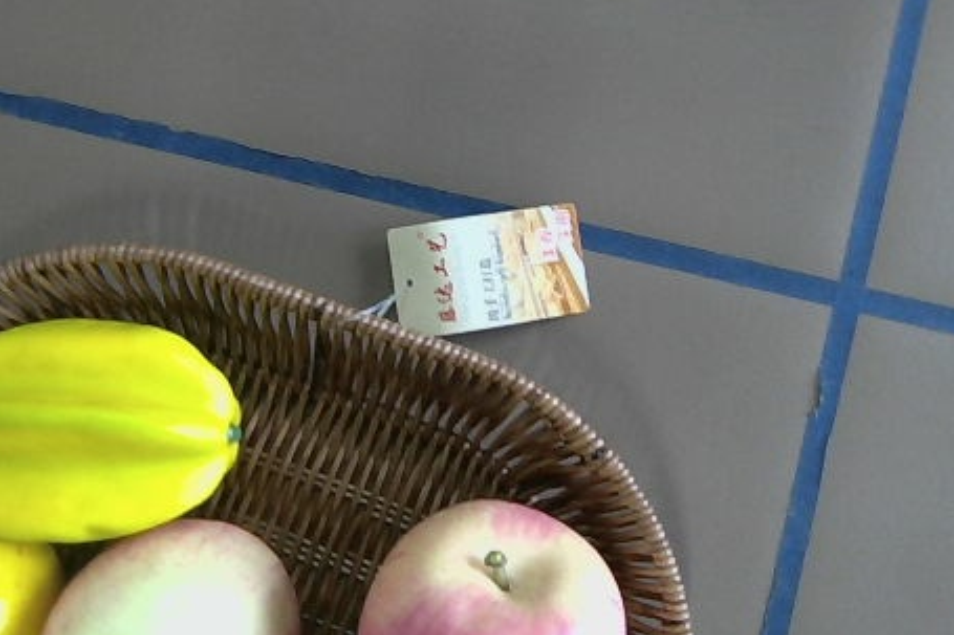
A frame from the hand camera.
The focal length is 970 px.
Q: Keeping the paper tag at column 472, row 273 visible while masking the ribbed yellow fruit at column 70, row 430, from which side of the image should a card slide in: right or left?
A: Left.
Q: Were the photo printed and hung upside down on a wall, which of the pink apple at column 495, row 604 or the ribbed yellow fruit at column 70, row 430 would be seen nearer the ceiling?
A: The pink apple.
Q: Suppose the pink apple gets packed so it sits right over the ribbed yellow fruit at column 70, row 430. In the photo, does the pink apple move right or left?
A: Left.
